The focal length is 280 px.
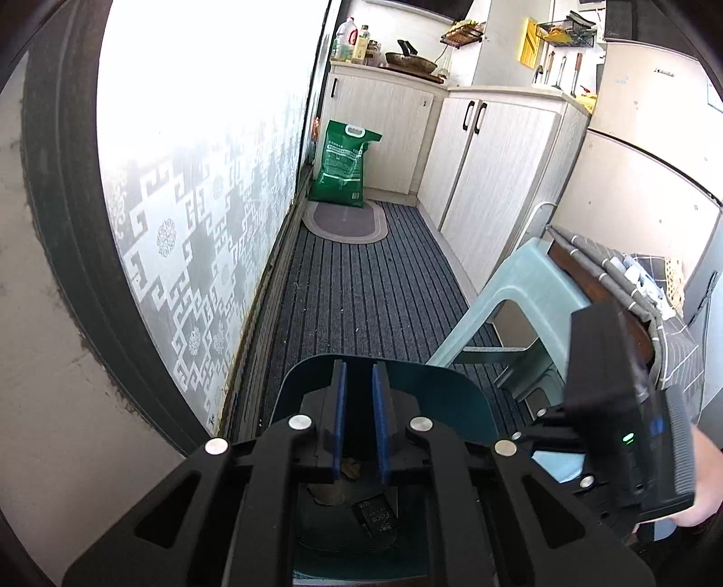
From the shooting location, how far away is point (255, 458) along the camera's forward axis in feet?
0.201

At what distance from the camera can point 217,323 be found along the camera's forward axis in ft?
1.022

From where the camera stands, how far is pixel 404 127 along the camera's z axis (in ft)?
3.920

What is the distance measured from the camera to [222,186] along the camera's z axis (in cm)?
26.4

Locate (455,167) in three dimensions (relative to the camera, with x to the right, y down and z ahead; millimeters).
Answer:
(389, -529, 981)

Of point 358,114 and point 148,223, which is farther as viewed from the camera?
point 358,114

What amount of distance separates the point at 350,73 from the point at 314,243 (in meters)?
0.886

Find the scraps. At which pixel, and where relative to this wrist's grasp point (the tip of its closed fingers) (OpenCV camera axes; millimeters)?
[348,469], offset (-18, 263, 290)

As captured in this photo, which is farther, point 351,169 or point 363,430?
point 351,169

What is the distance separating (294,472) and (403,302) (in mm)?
785

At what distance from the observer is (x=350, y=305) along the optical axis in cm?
77.8

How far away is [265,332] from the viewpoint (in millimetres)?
568

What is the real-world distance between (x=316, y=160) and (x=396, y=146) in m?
0.416

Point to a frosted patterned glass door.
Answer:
(181,226)

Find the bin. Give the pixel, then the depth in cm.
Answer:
(452, 406), 31.0 cm

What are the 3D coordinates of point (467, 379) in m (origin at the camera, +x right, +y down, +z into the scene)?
(0.122, 0.091, 0.288)

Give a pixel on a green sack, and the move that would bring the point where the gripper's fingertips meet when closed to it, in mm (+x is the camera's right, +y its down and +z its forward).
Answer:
[344,162], offset (-71, -686, 1082)

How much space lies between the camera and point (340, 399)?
95 millimetres

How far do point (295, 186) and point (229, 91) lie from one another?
752mm

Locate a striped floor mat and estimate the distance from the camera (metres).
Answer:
(362, 293), 0.831 metres

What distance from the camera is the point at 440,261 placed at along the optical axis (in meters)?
1.078

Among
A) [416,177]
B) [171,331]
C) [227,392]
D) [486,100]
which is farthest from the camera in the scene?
[416,177]
